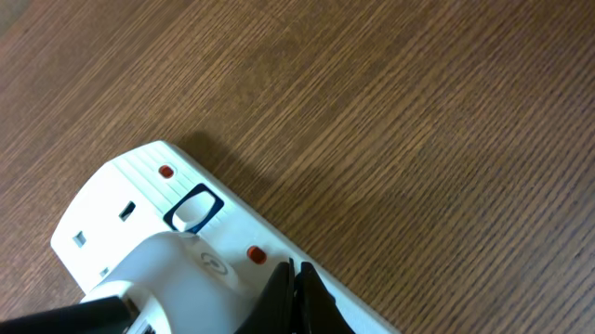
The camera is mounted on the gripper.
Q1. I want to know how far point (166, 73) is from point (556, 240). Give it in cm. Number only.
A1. 19.6

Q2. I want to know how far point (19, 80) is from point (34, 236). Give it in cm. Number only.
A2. 11.8

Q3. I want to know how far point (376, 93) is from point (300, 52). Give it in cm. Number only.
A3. 4.5

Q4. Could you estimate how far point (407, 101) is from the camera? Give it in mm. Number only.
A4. 131

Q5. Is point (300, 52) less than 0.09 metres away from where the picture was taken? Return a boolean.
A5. False

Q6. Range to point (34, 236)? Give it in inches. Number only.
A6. 6.6

